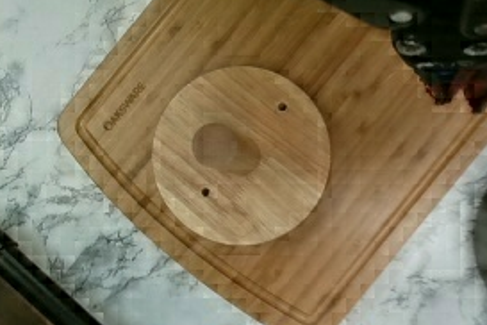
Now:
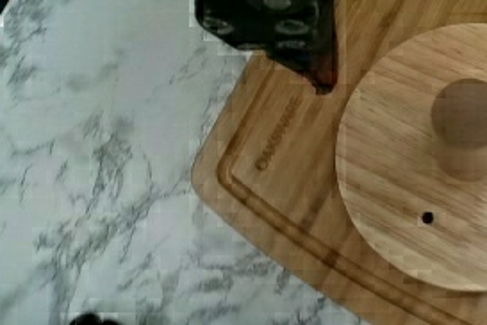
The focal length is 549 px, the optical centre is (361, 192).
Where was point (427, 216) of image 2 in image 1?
[205, 191]
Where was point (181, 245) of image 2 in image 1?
[45, 167]
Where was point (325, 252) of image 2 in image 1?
[141, 197]
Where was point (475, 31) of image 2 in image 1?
[265, 75]
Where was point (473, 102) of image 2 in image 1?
[217, 140]
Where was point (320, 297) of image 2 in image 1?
[133, 225]
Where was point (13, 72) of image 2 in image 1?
out of view
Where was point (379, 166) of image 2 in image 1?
[182, 151]
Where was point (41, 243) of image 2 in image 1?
out of view
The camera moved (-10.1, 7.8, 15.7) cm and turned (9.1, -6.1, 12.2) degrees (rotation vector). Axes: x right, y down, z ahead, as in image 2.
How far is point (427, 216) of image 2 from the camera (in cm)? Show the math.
In image 1: (205, 191)
Lens distortion: small
Without the rotation = (205, 191) rotated by (-9.1, 6.1, -12.2) degrees = (277, 304)
Shift in x = 277 - 427 = -150 px
Pixels from centre = 277 - 361 = -84 px
Depth = (focal length * move right - pixels from centre * move ahead) / shift = (549 * (-10.1) - (-84) * 15.7) / (-150) = (-5544.9 - (-1318.8)) / (-150) = -4226.1 / (-150) = 28.2 cm
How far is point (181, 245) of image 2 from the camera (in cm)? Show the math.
In image 1: (45, 167)
Lens distortion: small
Without the rotation = (45, 167) rotated by (-9.1, 6.1, -12.2) degrees = (125, 312)
Shift in y = 312 - 245 = 67 px
Pixels from centre = 312 - 192 = 120 px
Depth = (focal length * move down - pixels from centre * move ahead) / shift = (549 * 7.8 - 120 * 15.7) / 67 = (4282.2 - 1884) / 67 = 2398.2 / 67 = 35.8 cm
